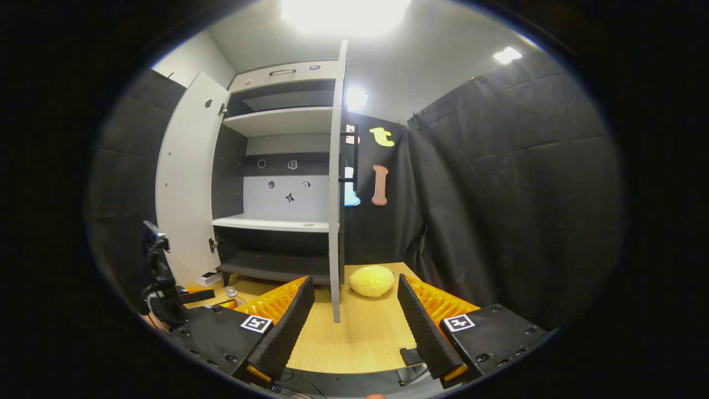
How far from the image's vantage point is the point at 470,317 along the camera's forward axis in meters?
0.06

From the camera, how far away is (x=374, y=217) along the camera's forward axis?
4.049 feet

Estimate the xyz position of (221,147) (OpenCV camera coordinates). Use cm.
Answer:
(-57.0, -27.3, 56.4)

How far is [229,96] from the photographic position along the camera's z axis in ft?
1.59

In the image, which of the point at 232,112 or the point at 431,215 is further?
the point at 431,215

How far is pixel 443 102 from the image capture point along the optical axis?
958 millimetres

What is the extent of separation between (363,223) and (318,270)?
22.32 inches

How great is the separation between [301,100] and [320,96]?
10.3 cm

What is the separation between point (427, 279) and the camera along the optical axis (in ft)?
3.64

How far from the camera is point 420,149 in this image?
129.8cm

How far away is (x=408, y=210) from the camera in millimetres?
1314

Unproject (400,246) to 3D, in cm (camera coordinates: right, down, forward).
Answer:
(36.0, 37.8, 129.7)

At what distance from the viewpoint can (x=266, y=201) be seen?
81.2 centimetres

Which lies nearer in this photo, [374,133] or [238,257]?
[238,257]

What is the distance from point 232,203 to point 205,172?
9.65 inches

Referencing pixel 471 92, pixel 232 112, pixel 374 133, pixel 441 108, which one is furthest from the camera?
pixel 374 133

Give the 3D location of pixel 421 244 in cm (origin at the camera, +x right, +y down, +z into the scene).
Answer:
(51.6, 35.2, 126.1)

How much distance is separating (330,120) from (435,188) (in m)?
0.86

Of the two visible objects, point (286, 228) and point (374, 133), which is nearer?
point (286, 228)

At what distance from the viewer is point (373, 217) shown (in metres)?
1.23

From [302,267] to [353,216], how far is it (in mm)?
552

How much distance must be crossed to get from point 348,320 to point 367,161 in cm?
109.7

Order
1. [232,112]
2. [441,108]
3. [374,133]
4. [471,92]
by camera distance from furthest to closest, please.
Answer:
[374,133], [441,108], [471,92], [232,112]
